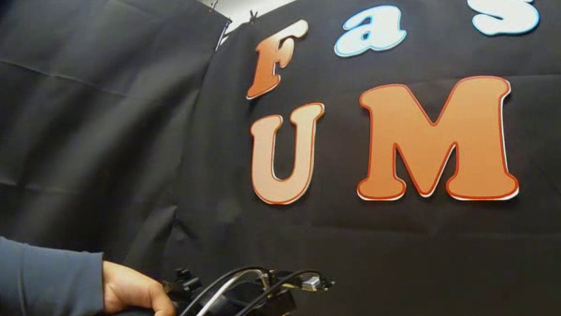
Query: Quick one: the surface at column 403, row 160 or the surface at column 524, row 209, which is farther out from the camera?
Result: The surface at column 403, row 160.
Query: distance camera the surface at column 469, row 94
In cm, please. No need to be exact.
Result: 51 cm.
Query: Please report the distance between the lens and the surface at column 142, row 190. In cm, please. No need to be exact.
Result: 100 cm.
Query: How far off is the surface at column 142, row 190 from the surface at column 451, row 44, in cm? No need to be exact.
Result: 106 cm.
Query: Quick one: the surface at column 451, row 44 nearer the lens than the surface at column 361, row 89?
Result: Yes.
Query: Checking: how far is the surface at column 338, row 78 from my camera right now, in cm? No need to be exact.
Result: 78 cm.
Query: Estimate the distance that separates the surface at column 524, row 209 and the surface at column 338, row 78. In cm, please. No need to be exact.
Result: 59 cm.
